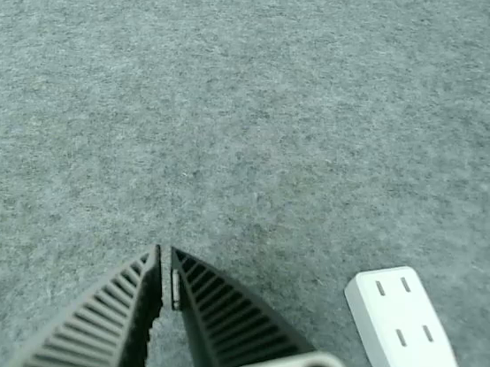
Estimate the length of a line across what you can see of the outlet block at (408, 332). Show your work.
Actual span: about 3.3 cm
Edges: (366, 352), (438, 319)
Span in the image = sqrt((438 - 366)^2 + (352 - 319)^2) = 79 px
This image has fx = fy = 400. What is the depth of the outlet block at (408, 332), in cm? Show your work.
Depth = focal length * actual span / span in the image = 400 * 3.3 / 79 = 16.7 cm
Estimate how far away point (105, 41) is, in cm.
27.1
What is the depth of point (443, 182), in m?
0.23
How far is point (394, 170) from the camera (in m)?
0.23
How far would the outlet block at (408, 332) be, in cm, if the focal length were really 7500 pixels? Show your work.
Depth = focal length * actual span / span in the image = 7500 * 3.3 / 79 = 313.3 cm
